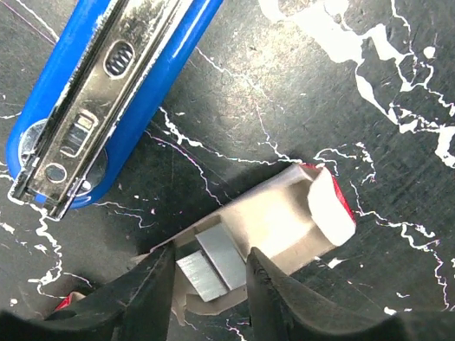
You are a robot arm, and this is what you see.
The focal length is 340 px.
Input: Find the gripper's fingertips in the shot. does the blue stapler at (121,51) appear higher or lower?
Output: higher
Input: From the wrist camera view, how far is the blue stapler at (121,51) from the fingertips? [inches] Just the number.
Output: 3.5
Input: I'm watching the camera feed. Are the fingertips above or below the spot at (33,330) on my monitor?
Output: above
